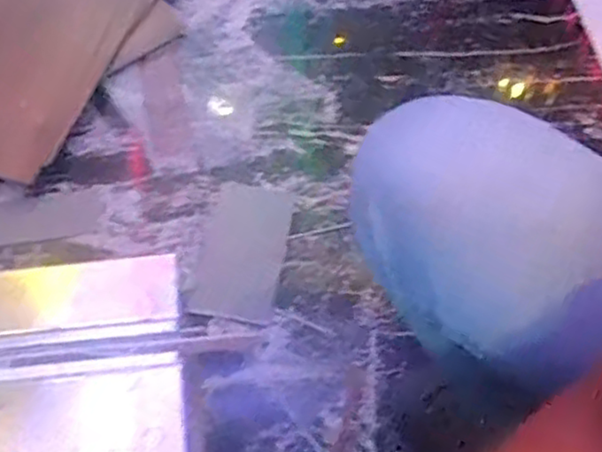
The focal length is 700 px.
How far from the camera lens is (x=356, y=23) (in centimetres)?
102.5

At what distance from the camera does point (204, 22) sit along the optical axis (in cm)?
101.9

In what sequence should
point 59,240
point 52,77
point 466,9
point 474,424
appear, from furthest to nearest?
point 466,9 > point 52,77 > point 59,240 > point 474,424

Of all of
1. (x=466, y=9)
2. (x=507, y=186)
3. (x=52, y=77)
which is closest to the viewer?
(x=507, y=186)

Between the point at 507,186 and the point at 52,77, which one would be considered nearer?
the point at 507,186

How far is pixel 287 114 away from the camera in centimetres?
94.8

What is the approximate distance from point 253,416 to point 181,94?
0.457 metres

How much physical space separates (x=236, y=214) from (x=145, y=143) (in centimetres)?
16.4

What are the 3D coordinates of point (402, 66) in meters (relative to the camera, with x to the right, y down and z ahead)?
(0.143, -0.225, 0.997)

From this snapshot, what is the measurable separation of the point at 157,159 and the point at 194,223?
0.110 meters

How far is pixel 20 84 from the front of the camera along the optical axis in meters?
0.902

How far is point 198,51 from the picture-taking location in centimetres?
99.8

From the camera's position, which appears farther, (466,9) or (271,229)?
(466,9)

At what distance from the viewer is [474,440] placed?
734 millimetres

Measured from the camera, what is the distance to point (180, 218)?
0.860 meters

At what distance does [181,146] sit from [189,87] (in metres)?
0.101

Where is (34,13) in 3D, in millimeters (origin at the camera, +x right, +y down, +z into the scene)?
(-364, -289, 938)

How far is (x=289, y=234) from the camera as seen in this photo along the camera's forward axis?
86.3cm

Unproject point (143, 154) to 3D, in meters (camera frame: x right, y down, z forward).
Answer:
(-0.206, -0.093, 0.907)

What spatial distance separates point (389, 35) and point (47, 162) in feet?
1.678

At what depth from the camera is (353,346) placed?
0.789 metres

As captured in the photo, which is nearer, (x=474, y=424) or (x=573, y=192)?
(x=573, y=192)

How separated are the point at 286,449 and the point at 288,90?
19.02 inches
